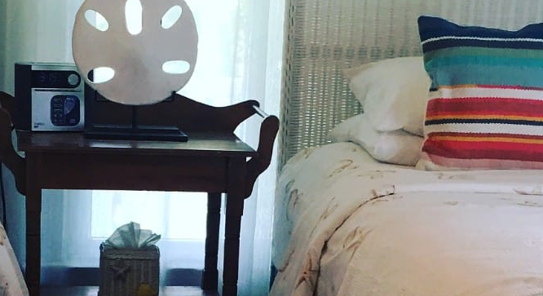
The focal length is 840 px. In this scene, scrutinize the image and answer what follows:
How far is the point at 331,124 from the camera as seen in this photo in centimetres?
236

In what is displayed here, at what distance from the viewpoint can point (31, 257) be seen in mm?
1862

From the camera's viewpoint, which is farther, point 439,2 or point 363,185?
point 439,2

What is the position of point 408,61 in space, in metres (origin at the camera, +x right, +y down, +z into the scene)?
(0.34, -0.22, 2.19)

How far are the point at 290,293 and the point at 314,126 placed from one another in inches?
24.1

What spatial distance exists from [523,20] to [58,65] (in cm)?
133

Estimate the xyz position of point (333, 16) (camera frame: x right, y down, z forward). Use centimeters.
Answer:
(17, -36, 231)

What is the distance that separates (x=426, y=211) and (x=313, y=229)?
275 mm

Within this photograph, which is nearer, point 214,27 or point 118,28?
point 118,28

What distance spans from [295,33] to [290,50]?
1.8 inches

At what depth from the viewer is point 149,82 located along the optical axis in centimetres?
193

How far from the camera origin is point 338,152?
2.11 m

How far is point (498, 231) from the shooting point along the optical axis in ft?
4.93

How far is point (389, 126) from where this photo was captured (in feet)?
6.71

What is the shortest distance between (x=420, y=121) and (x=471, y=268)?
2.53 feet

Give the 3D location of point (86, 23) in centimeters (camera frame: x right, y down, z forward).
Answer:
(-43, -29, 192)

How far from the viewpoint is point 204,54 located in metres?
2.28

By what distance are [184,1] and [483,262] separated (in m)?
0.98

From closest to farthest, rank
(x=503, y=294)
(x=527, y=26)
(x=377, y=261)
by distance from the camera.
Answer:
(x=503, y=294) → (x=377, y=261) → (x=527, y=26)

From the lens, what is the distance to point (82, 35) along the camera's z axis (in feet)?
6.25

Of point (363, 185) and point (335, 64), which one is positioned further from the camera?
point (335, 64)

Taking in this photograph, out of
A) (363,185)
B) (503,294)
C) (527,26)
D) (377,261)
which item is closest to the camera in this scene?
(503,294)

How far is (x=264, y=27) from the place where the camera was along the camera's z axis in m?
2.26
